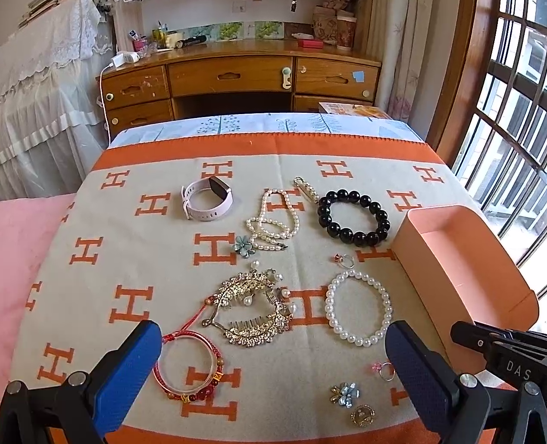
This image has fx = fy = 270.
The spot at (295,217) appears at a camera distance of 31 centimeters.
The spot at (136,263) sits 26 centimeters from the camera.
Seen from the camera, of the spot at (409,431) and the spot at (254,182) the further one is the spot at (254,182).
The spot at (84,360) is at a depth of 18 centimeters.
